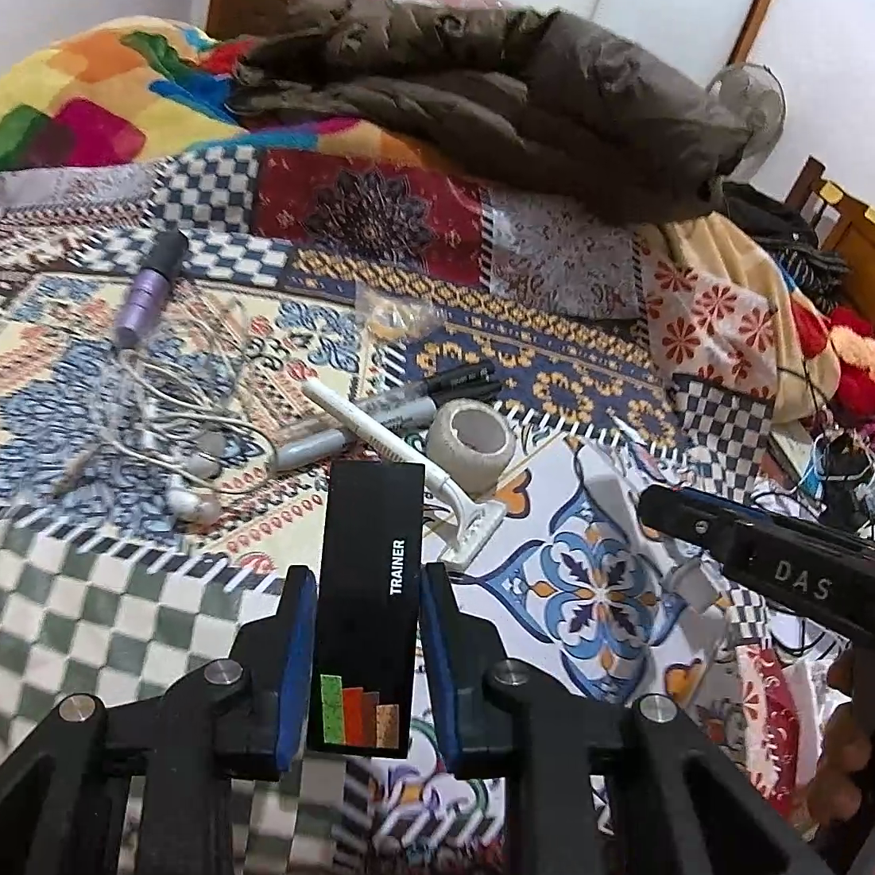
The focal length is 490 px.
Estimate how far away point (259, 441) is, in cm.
21.3
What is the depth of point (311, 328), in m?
0.266
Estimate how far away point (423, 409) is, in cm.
23.3
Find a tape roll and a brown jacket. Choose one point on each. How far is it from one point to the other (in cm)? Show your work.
Tape roll: at (471, 438), depth: about 22.1 cm
Brown jacket: at (533, 101), depth: about 31.3 cm
Difference in the image plane: about 30.5 cm
Depth difference = 31.3 - 22.1 = 9.2 cm
Straight-line distance = sqrt(difference in the image plane^2 + depth difference^2) = sqrt(30.5^2 + 9.2^2) = 31.9 cm
